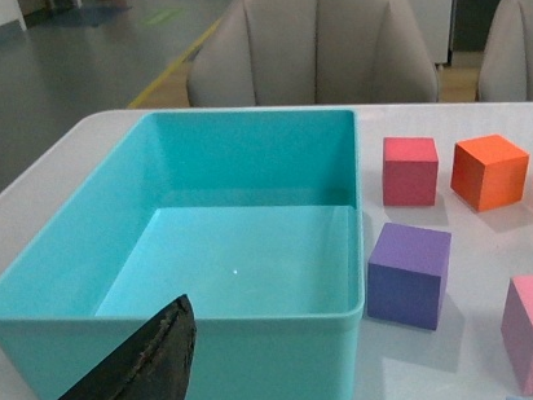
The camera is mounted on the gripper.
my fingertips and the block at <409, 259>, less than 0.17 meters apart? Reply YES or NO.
NO

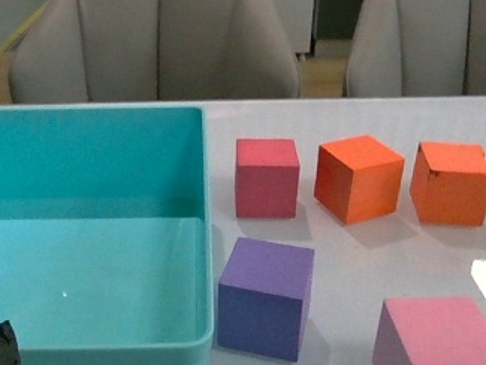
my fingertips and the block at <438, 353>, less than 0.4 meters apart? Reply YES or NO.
YES

